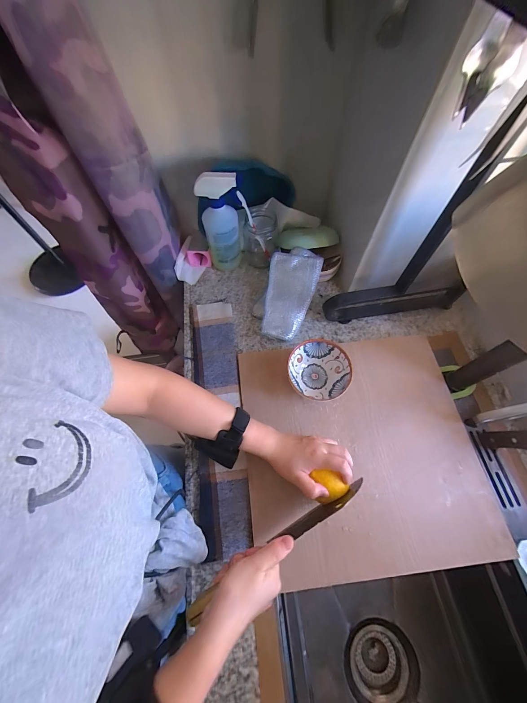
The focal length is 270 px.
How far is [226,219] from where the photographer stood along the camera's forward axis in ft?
1.737

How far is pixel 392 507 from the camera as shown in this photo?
16.50 inches

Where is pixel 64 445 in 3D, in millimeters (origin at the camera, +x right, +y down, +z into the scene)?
(-145, 69, 195)

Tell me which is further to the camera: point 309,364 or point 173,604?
point 309,364

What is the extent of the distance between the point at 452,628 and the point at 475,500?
13.31 inches

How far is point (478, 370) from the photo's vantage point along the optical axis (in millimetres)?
439

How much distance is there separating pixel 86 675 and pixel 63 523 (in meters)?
0.093

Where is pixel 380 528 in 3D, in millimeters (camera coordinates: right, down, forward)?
(178, 269, 407)

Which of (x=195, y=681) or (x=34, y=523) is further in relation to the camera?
(x=195, y=681)

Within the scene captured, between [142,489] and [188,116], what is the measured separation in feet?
3.087

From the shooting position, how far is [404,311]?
1.908 feet

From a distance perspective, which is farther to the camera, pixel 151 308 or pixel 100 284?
pixel 151 308

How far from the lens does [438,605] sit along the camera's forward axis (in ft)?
1.841

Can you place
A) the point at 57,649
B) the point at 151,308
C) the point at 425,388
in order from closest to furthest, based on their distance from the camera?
the point at 57,649, the point at 425,388, the point at 151,308

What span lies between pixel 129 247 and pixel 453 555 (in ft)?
2.592

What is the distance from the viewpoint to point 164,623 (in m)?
0.317

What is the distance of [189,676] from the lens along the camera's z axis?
0.769 feet

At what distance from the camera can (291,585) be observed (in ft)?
1.226

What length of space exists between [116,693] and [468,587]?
668mm

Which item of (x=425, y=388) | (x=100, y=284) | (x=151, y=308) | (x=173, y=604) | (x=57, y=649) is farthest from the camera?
(x=151, y=308)

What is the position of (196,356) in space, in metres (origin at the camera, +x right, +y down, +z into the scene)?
(-0.137, 0.010, 0.544)

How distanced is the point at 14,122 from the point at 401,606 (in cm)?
109.0

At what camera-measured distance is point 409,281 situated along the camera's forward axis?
0.486 m
